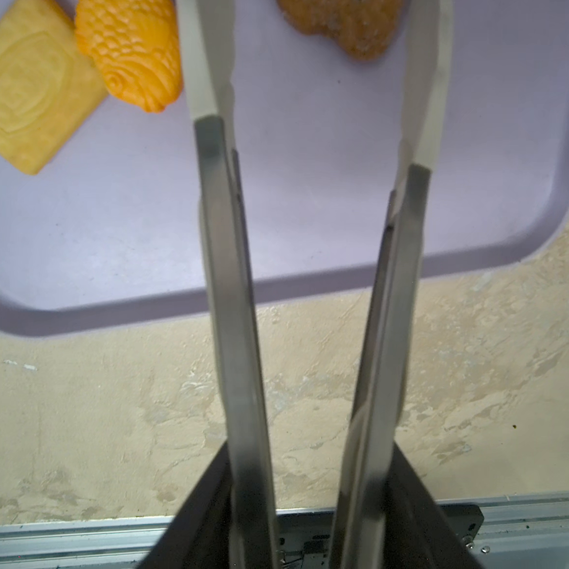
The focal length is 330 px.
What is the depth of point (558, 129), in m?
0.166
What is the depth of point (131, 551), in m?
0.279
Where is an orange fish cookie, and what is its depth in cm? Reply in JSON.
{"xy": [127, 24], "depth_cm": 11.7}
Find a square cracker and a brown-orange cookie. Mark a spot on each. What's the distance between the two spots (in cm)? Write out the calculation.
Square cracker: at (26, 89), depth ~ 12.8 cm
Brown-orange cookie: at (322, 10), depth ~ 12.6 cm
Gap in the image plane ~ 11.9 cm
Depth gap = 12.8 - 12.6 = 0.2 cm
Distance = sqrt(gap in the image plane**2 + depth gap**2) = sqrt(11.9**2 + 0.2**2) = 11.9 cm
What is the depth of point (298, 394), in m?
0.226
